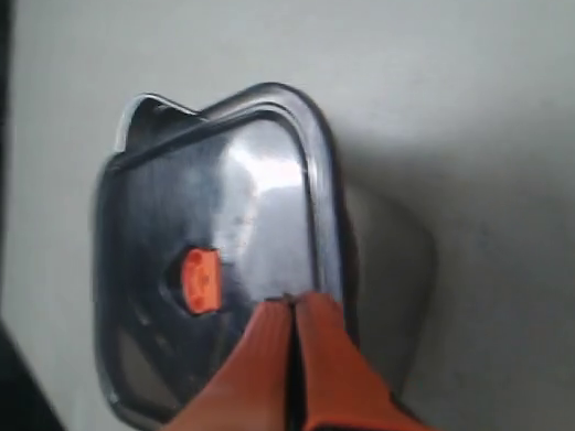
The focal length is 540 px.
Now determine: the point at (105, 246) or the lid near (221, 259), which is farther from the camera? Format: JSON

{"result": "point at (105, 246)"}

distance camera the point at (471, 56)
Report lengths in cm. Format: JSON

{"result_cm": 22.5}

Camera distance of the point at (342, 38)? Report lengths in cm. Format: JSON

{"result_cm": 28.6}

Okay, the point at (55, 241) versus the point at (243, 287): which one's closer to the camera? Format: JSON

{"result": "point at (243, 287)"}

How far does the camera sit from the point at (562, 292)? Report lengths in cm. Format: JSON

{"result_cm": 19.5}

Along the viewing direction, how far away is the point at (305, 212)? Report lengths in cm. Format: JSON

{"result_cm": 20.2}

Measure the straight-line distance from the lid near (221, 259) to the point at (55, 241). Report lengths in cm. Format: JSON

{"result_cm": 51.0}

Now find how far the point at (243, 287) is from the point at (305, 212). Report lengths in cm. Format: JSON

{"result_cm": 5.0}

